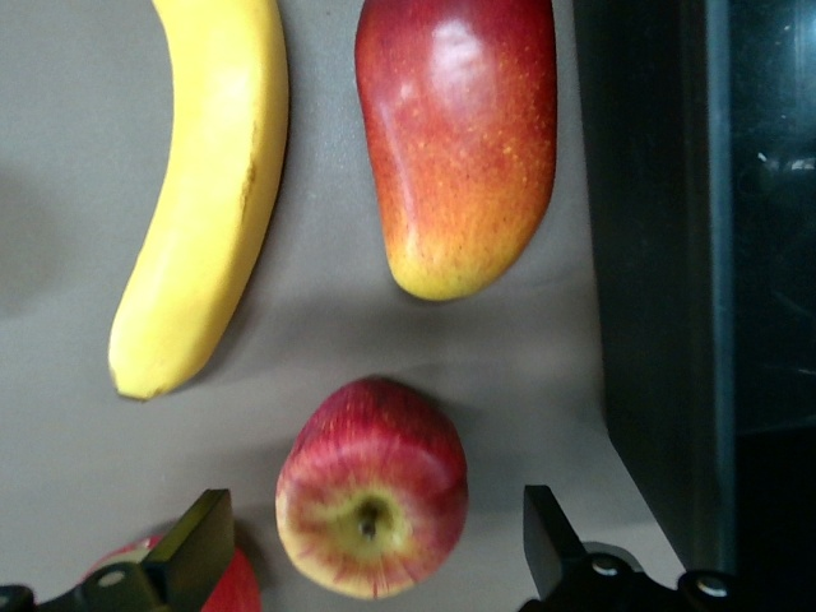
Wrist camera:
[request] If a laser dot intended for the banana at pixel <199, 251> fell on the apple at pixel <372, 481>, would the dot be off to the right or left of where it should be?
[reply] Right.
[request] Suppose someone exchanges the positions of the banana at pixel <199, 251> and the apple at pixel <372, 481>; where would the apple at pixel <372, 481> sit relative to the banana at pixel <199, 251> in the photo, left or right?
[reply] Left.
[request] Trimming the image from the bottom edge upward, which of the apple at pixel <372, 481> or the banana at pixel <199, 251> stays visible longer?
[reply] The banana.
